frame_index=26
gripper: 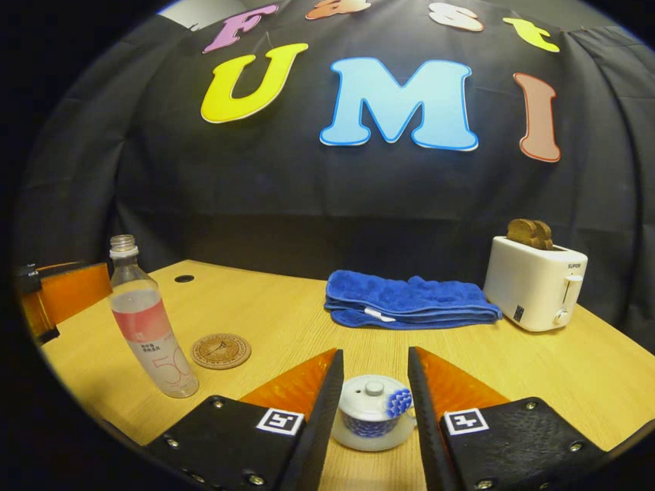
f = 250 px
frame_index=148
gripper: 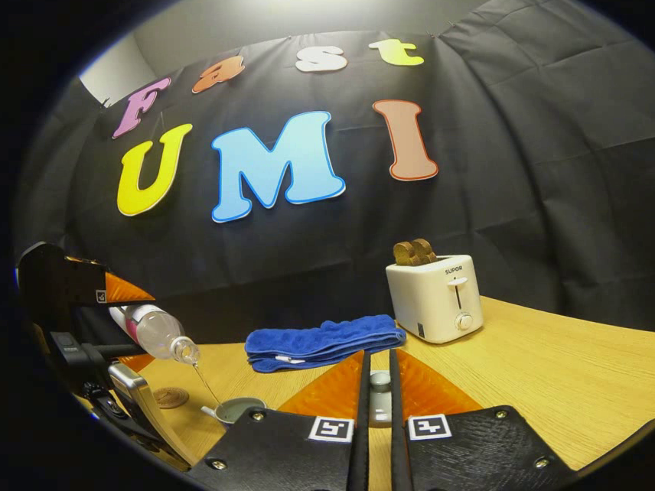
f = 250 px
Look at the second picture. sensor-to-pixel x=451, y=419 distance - 0.05 m
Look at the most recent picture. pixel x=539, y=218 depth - 0.45 m
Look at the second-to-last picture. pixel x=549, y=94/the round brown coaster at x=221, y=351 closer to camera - the round brown coaster at x=221, y=351
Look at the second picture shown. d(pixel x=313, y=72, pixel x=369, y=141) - 0.48 m
